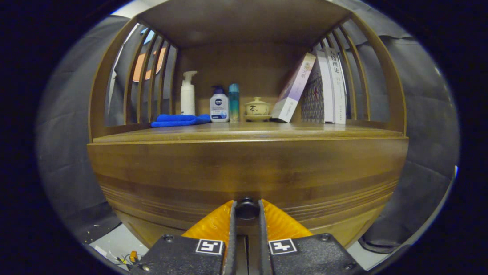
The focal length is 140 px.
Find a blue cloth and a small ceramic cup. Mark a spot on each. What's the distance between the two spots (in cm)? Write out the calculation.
Blue cloth: pixel (167, 121), depth ~ 33.0 cm
Small ceramic cup: pixel (256, 107), depth ~ 39.5 cm
Offset in the image plane ~ 24.2 cm
Depth offset = 39.5 - 33.0 = 6.5 cm
Total distance = sqrt(offset in the image plane**2 + depth offset**2) = sqrt(24.2**2 + 6.5**2) = 25.1 cm
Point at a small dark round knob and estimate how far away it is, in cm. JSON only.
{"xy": [246, 207], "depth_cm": 12.4}
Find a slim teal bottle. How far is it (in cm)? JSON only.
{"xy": [234, 88], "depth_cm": 41.6}
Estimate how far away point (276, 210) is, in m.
0.120
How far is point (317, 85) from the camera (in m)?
0.321
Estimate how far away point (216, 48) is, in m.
0.411
